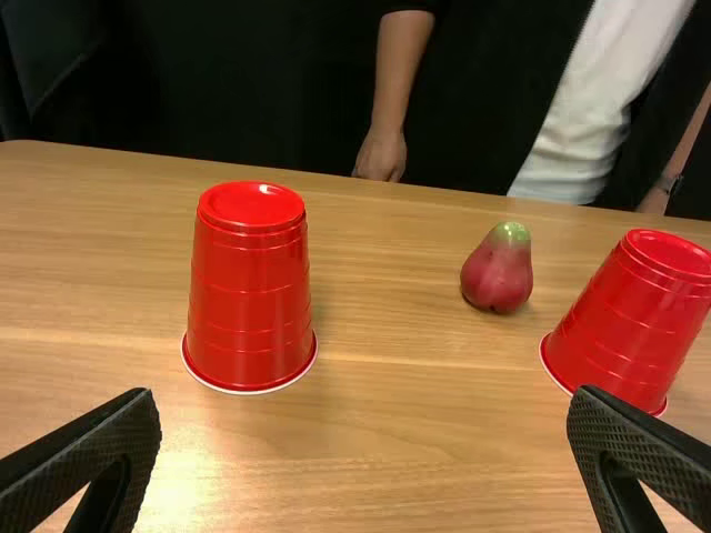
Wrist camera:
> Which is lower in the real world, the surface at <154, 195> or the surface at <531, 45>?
The surface at <154, 195>.
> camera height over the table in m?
0.229 meters.
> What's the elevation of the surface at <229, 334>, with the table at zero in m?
0.041 meters.
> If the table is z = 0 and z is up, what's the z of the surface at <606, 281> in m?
0.079 meters.
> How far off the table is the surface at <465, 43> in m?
0.187 meters.
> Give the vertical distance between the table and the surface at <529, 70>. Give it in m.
0.168 meters.
